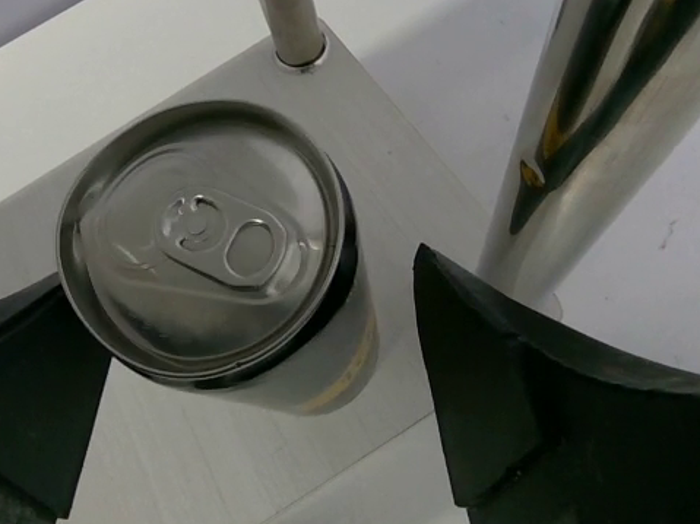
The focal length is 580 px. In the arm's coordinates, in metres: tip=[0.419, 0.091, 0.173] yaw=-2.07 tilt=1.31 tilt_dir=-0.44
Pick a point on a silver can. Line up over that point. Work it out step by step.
Silver can: pixel (212, 264)
Where the gripper would land: (267, 260)
Gap right in the picture ≈ 0.002 m
Gap up in the picture ≈ -0.014 m
Picture right, in the arm's axes = (cos(yaw), sin(yaw)) = (cos(-2.07), sin(-2.07)) = (-0.479, -0.878)
Picture up, in the arm's axes = (-sin(yaw), cos(yaw)) = (0.878, -0.479)
Move = gap right * picture right + gap up * picture up = 0.002 * (-0.479, -0.878) + (-0.014) * (0.878, -0.479) = (-0.013, 0.005) m
Goal = tip + move = (0.419, 0.091) + (-0.013, 0.005) = (0.406, 0.096) m
Length of the move = sqrt((-0.013)^2 + 0.005^2) = 0.014 m
Lined up before moving (within 0.02 m)? 0.014 < 0.02, so yes
